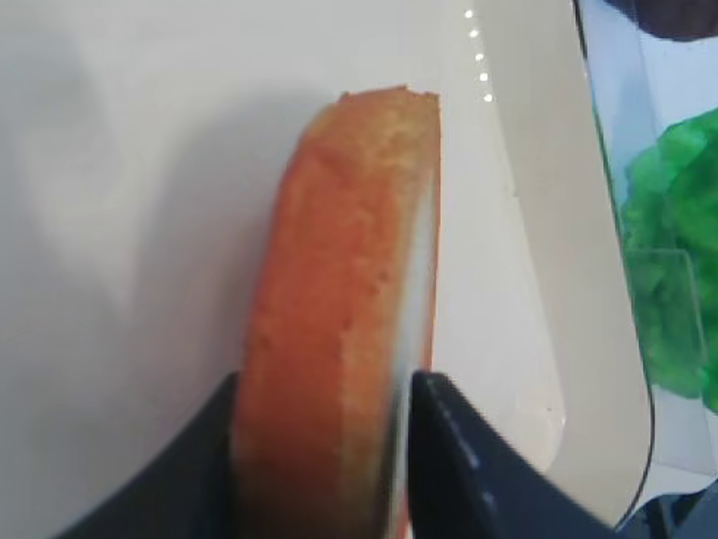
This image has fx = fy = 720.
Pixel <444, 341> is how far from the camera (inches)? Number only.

7.4

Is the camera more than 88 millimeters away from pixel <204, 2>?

yep

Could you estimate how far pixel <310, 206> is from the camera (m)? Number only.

0.086

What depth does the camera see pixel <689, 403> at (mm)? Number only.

238

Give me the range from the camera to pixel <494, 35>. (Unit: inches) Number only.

7.4

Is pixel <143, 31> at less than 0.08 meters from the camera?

nope

